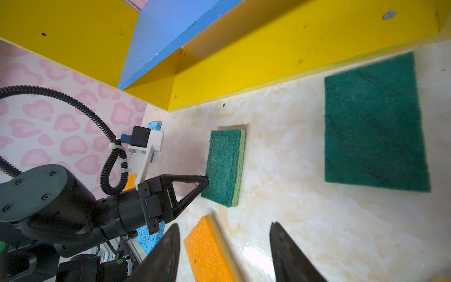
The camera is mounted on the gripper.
- lateral and vertical end effector move to the orange sponge: Left by 24 mm, then down by 162 mm
- gripper approach distance the orange sponge: 85 mm
